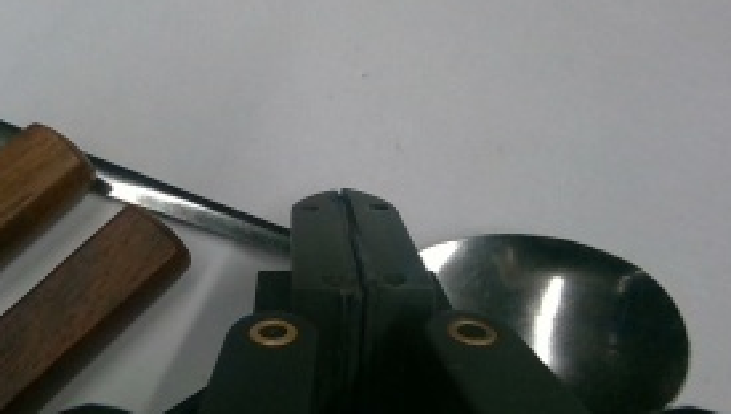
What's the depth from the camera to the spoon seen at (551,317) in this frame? ~11.0 cm
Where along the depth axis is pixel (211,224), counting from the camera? ~11.5 cm
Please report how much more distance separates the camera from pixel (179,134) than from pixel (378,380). ~4.8 cm
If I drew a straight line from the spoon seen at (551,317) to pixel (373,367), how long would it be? ~4.7 cm
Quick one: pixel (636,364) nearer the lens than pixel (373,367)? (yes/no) No
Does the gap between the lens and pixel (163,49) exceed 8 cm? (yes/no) Yes
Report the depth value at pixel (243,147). ~12.6 cm
